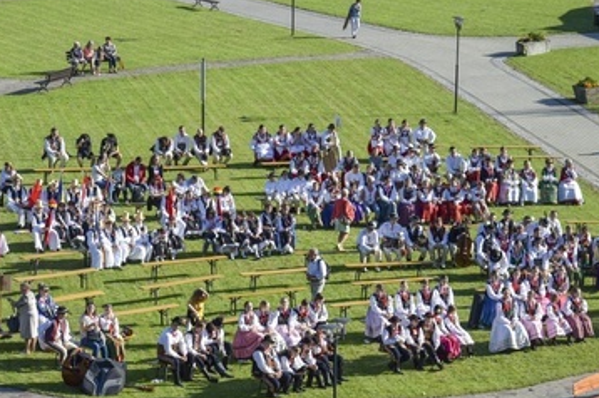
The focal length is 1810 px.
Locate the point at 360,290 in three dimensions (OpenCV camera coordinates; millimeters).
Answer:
(1305, 1949, 38660)

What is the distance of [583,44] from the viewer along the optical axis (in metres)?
65.5

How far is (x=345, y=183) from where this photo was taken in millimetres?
44087

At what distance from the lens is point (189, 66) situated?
60560 mm

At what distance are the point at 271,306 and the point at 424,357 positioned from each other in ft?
15.6

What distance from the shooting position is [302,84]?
58346 mm

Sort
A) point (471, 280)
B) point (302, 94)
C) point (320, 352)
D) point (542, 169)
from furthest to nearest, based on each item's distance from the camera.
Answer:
1. point (302, 94)
2. point (542, 169)
3. point (471, 280)
4. point (320, 352)

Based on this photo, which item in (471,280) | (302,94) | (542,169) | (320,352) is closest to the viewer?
(320,352)

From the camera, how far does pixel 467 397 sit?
32.3 metres

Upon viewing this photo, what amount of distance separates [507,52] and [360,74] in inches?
276

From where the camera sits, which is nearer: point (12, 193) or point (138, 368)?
point (138, 368)

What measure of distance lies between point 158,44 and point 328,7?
10749mm

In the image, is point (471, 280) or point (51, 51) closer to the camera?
point (471, 280)

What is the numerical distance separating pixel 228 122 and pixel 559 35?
18576mm

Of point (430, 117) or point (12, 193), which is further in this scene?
point (430, 117)

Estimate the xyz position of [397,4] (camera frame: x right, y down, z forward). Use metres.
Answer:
(3.97, -7.91, 73.51)

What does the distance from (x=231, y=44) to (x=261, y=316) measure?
31.5 m

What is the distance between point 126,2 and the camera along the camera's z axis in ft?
238

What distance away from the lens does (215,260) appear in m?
40.1

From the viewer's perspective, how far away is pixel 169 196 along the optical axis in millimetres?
41953

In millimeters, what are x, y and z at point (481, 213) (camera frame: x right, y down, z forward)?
(4371, 342, 43536)

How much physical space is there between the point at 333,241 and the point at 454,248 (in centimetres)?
325

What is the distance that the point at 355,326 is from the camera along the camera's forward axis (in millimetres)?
36126
